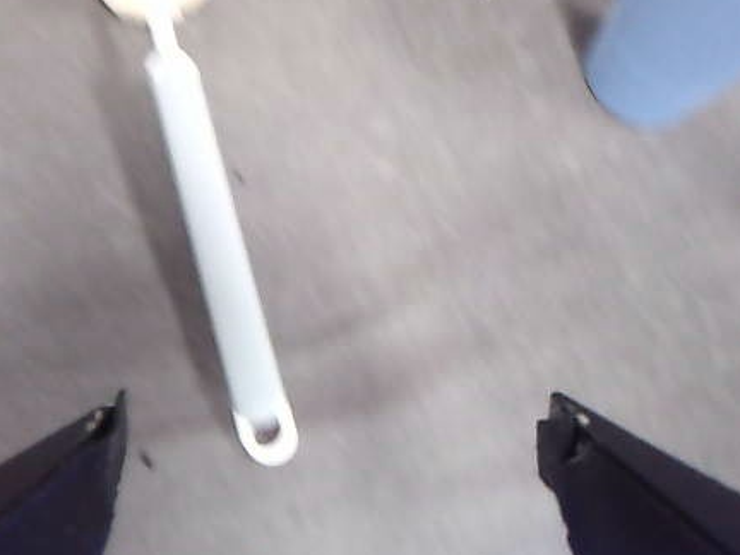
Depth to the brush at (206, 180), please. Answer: 29.4 cm
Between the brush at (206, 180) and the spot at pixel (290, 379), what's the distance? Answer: 8.2 cm
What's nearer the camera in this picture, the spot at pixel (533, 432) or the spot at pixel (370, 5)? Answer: The spot at pixel (533, 432)
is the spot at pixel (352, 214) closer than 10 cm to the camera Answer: No
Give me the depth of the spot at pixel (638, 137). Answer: 38.1 cm
